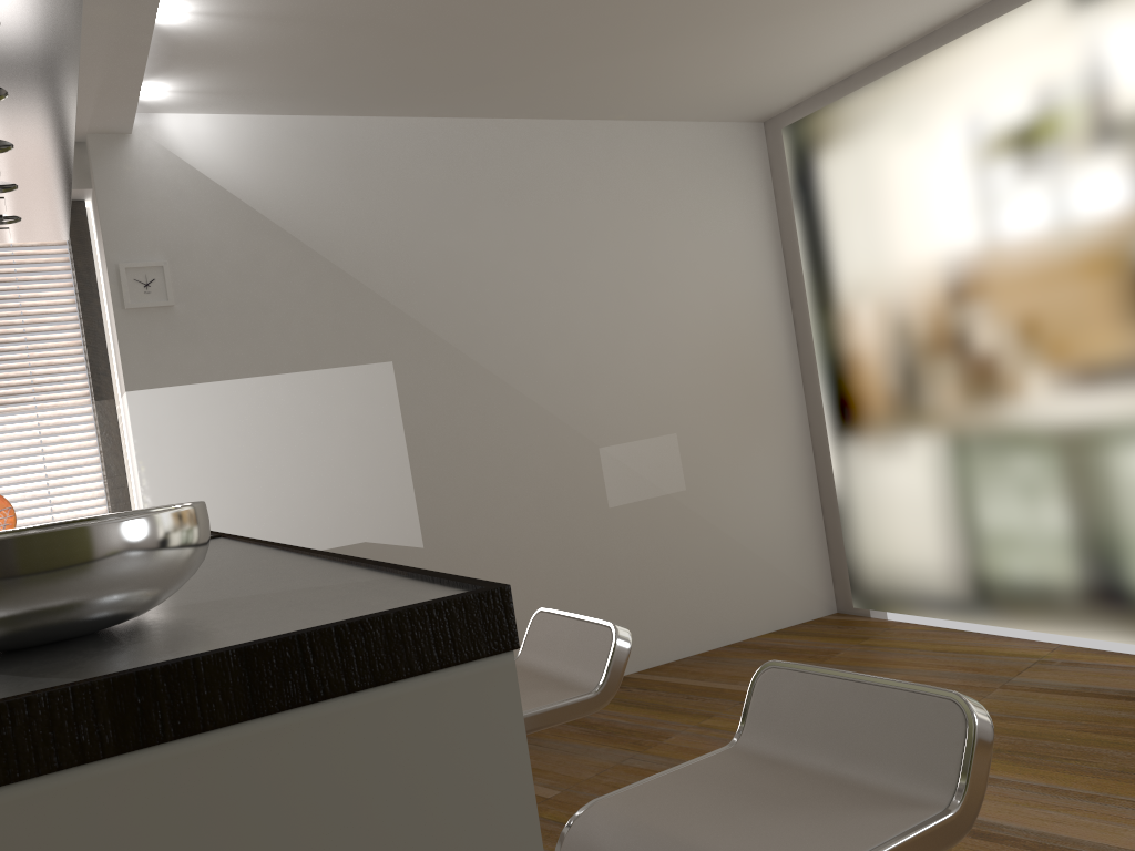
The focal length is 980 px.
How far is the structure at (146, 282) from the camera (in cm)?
390.8
